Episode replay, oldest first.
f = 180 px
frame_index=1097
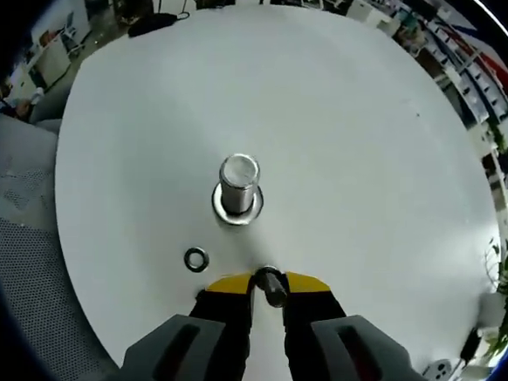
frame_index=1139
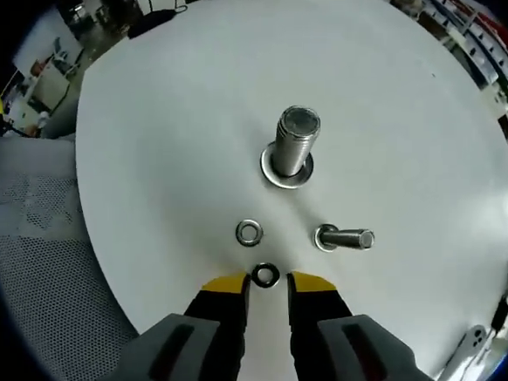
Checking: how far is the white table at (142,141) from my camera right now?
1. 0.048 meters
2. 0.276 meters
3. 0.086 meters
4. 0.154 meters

4

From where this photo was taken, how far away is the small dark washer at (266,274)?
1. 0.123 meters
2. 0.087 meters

1

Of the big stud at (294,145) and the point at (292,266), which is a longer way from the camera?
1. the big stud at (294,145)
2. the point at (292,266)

2

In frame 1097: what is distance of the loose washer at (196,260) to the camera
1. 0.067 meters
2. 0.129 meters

2

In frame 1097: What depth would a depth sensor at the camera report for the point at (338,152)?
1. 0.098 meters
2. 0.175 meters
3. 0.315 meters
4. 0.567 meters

2

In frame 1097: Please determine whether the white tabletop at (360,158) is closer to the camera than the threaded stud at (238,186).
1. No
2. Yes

1

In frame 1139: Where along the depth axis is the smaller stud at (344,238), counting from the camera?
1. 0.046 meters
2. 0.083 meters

2

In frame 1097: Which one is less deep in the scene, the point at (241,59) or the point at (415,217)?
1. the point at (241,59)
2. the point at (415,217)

2

